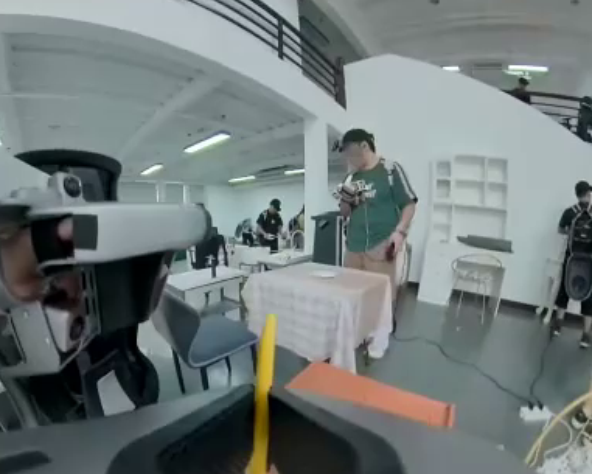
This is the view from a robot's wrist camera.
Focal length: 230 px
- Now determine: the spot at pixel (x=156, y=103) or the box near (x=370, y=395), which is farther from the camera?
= spot at pixel (x=156, y=103)
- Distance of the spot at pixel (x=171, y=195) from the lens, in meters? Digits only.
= 5.023
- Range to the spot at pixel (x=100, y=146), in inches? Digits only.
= 132.2
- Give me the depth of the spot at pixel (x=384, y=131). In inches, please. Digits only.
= 132.0
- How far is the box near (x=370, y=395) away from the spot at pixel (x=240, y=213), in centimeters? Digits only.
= 560.4
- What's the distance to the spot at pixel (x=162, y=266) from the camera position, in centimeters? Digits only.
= 15.2
